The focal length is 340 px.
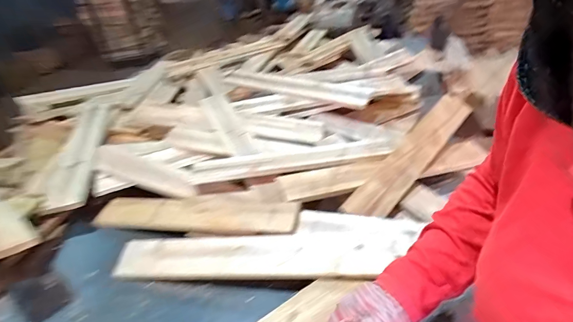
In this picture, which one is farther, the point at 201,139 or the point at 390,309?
the point at 201,139

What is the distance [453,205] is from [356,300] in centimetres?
16.7

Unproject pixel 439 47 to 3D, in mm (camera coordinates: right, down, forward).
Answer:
(647, -479, 1430)

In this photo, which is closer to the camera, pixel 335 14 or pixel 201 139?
pixel 201 139

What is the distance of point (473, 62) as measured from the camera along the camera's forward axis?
172.0cm

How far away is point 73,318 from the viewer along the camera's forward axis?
2.009 ft

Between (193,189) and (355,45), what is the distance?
38.15 inches

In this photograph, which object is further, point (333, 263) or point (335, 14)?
point (335, 14)

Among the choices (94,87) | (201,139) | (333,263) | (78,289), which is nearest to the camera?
(333,263)

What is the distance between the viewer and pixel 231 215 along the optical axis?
2.299ft

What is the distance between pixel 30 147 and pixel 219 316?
941 mm

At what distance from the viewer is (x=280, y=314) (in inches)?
20.85

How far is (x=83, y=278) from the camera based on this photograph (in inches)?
26.97

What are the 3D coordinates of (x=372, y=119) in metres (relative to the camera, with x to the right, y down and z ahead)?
(0.253, -0.123, 0.994)

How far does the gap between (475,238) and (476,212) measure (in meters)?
0.031

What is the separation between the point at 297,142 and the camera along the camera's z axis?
896 millimetres

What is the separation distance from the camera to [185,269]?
629 mm

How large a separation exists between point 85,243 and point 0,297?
16.8cm

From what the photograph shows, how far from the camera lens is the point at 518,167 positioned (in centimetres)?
25.7

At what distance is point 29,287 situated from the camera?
0.665 meters

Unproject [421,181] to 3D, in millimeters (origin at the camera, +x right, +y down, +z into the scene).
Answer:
(304, 47, 764)

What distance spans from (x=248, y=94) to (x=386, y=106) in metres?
0.430

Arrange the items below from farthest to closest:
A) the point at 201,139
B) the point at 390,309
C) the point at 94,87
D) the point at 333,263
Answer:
1. the point at 94,87
2. the point at 201,139
3. the point at 333,263
4. the point at 390,309
